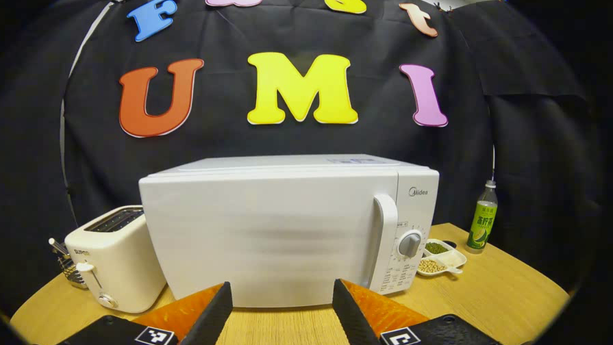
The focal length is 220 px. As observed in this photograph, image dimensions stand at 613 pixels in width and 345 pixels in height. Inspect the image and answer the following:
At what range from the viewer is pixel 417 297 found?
0.29 metres

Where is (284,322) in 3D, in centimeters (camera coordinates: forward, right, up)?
(24.7, -2.7, -24.6)

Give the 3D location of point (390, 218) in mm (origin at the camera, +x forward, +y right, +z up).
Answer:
(242, 100, -59)

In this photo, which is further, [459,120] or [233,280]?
[459,120]

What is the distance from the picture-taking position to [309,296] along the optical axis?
273 millimetres

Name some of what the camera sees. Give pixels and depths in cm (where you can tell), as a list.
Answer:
- microwave oven (290, 231): 24.3 cm
- dish (441, 257): 39.8 cm
- bottle (483, 217)
- wooden table (488, 292)
- toaster (115, 257): 18.1 cm

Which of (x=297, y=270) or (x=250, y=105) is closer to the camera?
(x=297, y=270)

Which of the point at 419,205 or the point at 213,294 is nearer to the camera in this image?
the point at 213,294

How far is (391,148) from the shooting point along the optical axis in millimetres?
666

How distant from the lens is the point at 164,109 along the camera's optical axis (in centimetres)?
53.3

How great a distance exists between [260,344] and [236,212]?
20.8 cm

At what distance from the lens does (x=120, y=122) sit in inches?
19.08

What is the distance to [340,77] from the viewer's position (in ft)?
2.10

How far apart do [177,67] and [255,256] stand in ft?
2.21

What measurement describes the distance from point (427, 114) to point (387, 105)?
0.17 metres

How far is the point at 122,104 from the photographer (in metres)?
0.48

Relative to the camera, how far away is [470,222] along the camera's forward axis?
0.71m

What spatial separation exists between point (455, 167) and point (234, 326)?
86.4 centimetres
